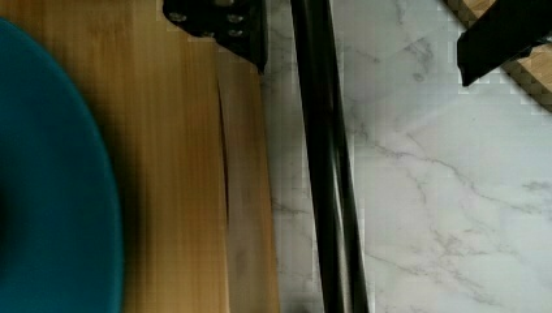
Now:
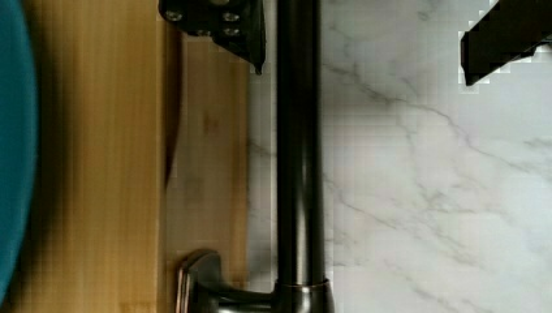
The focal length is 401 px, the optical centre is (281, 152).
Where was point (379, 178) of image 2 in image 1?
[396, 228]
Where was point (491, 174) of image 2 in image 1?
[498, 216]
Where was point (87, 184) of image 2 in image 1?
[159, 271]
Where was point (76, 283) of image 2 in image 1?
out of view
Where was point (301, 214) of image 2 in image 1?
[344, 277]
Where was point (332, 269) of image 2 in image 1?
out of view
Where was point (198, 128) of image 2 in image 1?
[239, 203]
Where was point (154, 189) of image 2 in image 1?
[222, 272]
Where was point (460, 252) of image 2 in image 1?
[479, 292]
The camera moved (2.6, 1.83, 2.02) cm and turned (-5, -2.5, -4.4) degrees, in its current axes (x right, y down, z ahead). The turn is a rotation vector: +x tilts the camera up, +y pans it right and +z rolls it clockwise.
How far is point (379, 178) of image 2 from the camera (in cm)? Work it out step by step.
Same point in image 1: (396, 228)
Lens distortion: small
Without the rotation = (396, 228) rotated by (5, 2.5, 4.4) degrees = (409, 202)
Disparity in x = 409 - 379 = 30 px
Pixels from centre = 409 - 281 = 128 px
Depth = (focal length * move right - pixels from centre * move ahead) / disparity = (401 * 2.6 - 128 * 2.02) / 30 = (1042.6 - 258.56) / 30 = 784.04 / 30 = 26.1 cm
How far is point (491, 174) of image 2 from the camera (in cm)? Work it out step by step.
Same point in image 1: (498, 216)
Lens distortion: small
Without the rotation = (498, 216) rotated by (5, 2.5, 4.4) degrees = (514, 199)
Disparity in y = 199 - 174 = 25 px
Pixels from centre = 199 - 152 = 47 px
Depth = (focal length * move down - pixels from centre * move ahead) / disparity = (401 * 1.83 - 47 * 2.02) / 25 = (733.83 - 94.94) / 25 = 638.89 / 25 = 25.6 cm
